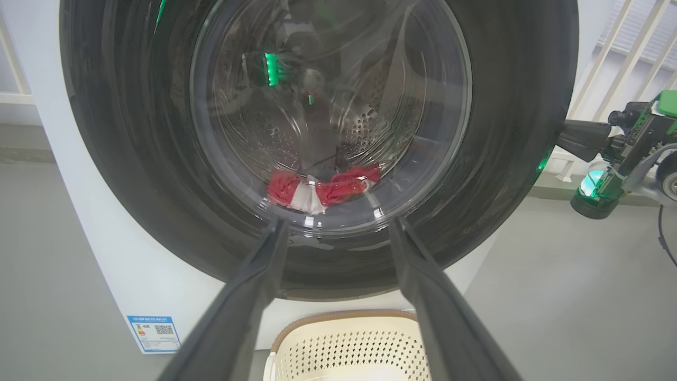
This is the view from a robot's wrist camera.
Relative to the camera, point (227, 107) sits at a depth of 31.2 centimetres.
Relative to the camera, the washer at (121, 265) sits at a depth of 35.8 centimetres.
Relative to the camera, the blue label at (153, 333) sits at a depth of 44.3 centimetres.
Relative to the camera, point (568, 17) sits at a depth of 21.8 centimetres.
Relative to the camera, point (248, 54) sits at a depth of 28.6 centimetres.
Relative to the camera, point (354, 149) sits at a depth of 40.6 centimetres.
